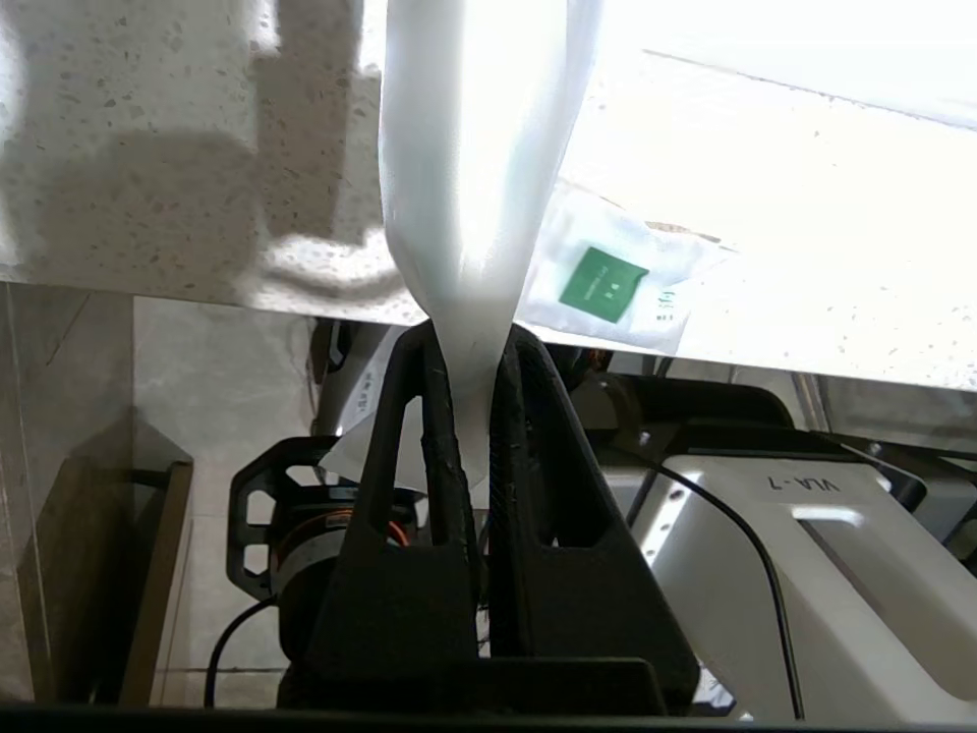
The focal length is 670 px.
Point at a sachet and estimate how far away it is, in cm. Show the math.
Position in the image: (626, 280)
Endpoints: (602, 339), (646, 221)
Size in pixels = sqrt((646 - 602)^2 + (339 - 221)^2) = 126 px
True size: about 5.4 cm
Depth = focal length * true size / size in pixels = 670 * 5.4 / 126 = 28.7 cm
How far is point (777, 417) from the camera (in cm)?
56.2
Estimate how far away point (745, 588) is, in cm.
42.8
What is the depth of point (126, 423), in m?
1.136
